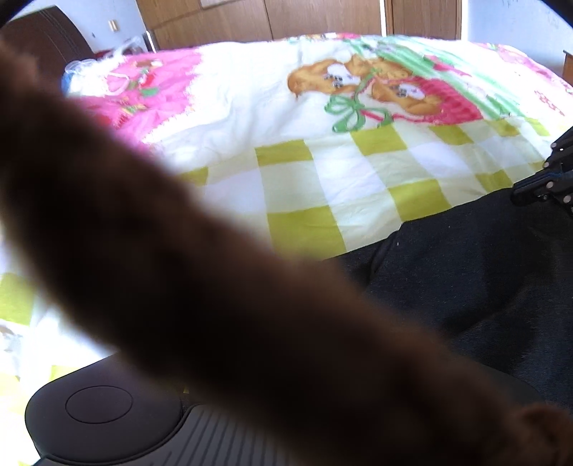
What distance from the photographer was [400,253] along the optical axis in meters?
0.17

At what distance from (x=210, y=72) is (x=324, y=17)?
56.20 inches

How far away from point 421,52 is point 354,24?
135.1 centimetres

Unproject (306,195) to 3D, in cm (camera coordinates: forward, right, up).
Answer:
(23.5, 1.6, 4.5)

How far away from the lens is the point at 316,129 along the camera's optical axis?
0.30 m

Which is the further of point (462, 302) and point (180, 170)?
point (180, 170)

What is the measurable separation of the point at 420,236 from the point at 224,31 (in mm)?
1897

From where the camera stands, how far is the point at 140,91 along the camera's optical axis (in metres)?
0.51

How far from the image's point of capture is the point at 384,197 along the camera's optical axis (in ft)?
0.73

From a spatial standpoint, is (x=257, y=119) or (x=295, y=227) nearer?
(x=295, y=227)

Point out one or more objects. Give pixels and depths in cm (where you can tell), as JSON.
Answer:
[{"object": "pants", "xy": [466, 272], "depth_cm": 15.1}, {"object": "dark headboard", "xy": [43, 39]}, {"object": "blurred brown furry strip", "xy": [215, 287]}]

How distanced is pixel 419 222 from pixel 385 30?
6.835ft

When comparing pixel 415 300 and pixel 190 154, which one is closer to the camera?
pixel 415 300

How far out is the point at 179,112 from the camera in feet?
1.30

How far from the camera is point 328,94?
1.188 ft

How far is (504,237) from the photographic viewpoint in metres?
0.16

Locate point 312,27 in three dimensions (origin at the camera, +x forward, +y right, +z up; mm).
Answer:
(1358, 163, 1478)

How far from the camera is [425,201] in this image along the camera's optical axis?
0.697ft
